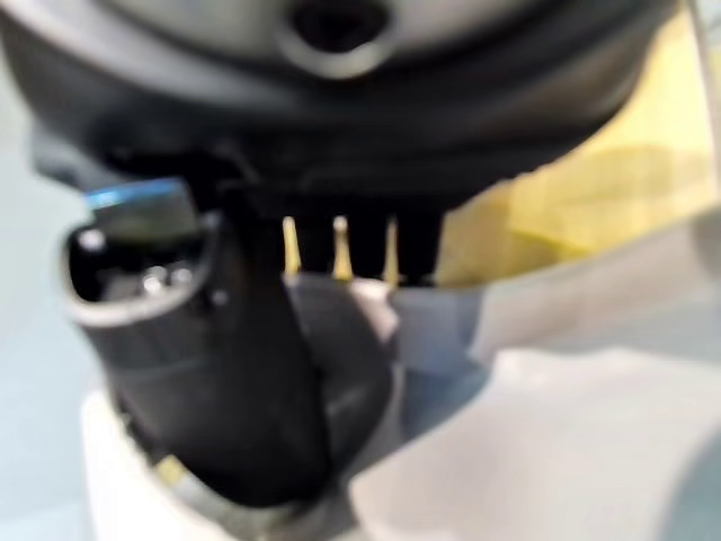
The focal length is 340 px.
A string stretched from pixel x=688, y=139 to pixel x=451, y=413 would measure 100 mm.
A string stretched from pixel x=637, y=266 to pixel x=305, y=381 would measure 94 mm.
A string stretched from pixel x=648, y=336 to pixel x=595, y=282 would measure 21 mm.
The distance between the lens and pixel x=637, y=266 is 94 mm.
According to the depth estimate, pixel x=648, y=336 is 95 mm from the camera.
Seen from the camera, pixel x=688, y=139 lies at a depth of 92 mm.
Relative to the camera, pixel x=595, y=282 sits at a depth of 95 mm.
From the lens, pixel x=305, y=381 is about 79 mm away.
